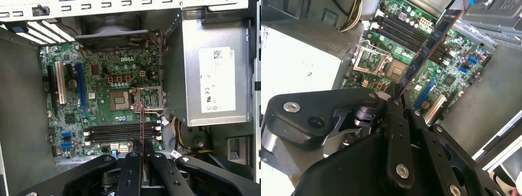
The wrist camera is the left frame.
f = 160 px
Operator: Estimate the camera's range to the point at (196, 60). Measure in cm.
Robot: It's roughly 19.4 centimetres from the lens.
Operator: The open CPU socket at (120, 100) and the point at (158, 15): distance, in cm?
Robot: Roughly 18.8 centimetres.
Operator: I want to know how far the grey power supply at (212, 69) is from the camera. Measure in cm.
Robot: Its depth is about 19.5 centimetres.
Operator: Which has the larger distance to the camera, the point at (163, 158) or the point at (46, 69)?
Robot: The point at (46, 69) lies farther out.
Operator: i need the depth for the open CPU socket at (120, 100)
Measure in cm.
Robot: Around 34.3 centimetres.
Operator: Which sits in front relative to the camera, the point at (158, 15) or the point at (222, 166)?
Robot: Should be the point at (158, 15).
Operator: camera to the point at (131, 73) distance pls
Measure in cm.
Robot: Depth: 33.7 centimetres.
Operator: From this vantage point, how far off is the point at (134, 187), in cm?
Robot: Estimated at 7.6 centimetres.
